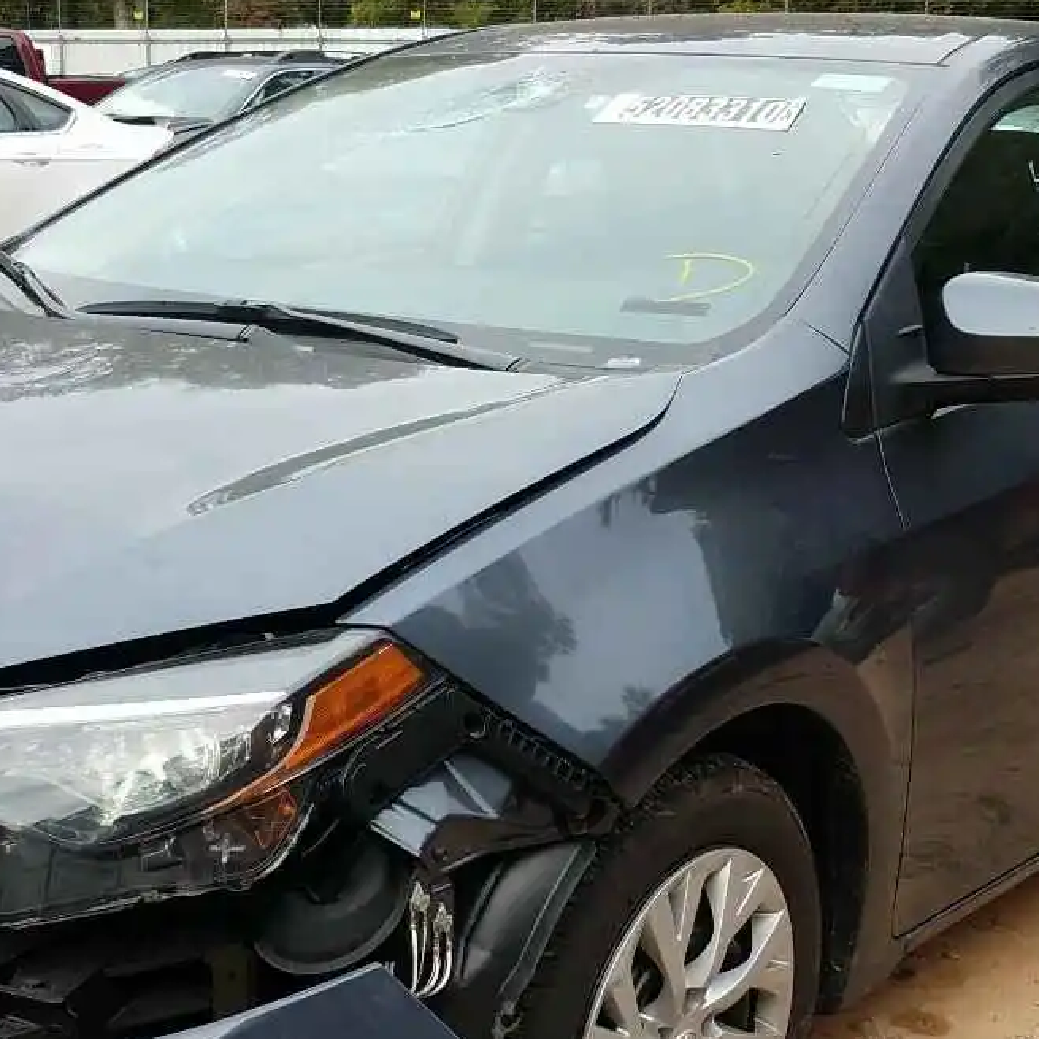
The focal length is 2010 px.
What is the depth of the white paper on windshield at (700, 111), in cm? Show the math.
Edge pixels: (597, 109), (800, 115)
Real size: about 32.5 cm
Size in the image = sqrt((800 - 597)^2 + (115 - 109)^2) = 203 px
Distance from the camera = focal length * real size / size in the image = 2010 * 32.5 / 203 = 321.8 cm
